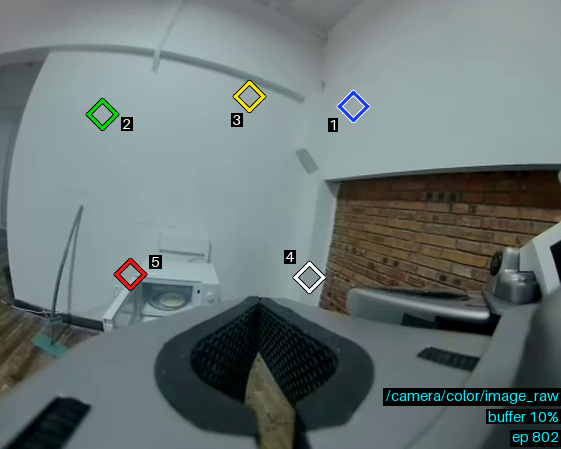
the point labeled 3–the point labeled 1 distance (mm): 805
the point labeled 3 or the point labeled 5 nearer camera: point labeled 5
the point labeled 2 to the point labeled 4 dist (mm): 1962
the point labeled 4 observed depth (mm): 1505
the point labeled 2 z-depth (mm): 715
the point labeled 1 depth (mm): 1192
